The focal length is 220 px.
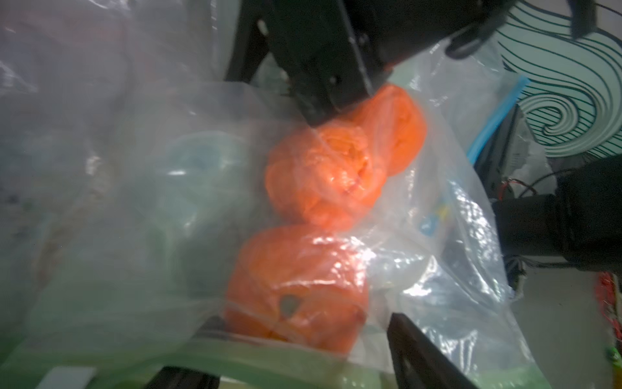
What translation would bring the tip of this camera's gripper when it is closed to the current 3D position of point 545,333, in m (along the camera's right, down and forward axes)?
(0.329, 0.126, 0.205)

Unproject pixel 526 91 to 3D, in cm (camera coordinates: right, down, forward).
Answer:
(39.5, -17.7, 39.3)

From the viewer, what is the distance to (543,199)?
22.8 cm

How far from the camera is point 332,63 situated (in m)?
0.090

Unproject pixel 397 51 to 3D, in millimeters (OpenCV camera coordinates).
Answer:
(36, -54, 87)

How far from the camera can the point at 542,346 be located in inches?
11.41

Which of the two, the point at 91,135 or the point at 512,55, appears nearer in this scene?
the point at 91,135

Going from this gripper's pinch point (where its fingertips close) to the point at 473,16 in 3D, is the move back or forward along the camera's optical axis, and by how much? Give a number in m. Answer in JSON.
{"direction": "back", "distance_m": 0.021}

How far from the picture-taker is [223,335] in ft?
0.265

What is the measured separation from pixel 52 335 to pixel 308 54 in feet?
0.542

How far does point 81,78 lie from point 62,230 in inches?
2.99

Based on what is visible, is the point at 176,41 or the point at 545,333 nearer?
the point at 176,41

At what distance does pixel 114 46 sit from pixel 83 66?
2.0 centimetres

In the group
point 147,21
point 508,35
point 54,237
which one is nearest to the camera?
point 54,237

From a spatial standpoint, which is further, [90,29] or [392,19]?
[90,29]

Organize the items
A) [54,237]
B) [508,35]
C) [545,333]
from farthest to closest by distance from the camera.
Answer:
[508,35]
[545,333]
[54,237]

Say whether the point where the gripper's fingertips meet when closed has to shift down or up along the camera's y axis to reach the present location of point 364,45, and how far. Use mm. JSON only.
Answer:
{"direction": "up", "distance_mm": 106}

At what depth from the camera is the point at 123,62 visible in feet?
0.416

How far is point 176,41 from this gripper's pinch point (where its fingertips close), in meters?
0.176

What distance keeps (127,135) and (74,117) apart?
23 millimetres

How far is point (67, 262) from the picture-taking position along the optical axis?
0.352ft

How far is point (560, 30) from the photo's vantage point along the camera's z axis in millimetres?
327

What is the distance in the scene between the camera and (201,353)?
7.0cm

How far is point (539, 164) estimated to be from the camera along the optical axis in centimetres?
38.3

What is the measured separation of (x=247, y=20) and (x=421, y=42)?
0.078 meters

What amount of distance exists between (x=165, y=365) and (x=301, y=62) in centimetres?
11.5

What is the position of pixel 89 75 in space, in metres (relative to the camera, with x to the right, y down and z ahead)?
(-0.119, -0.062, 0.119)
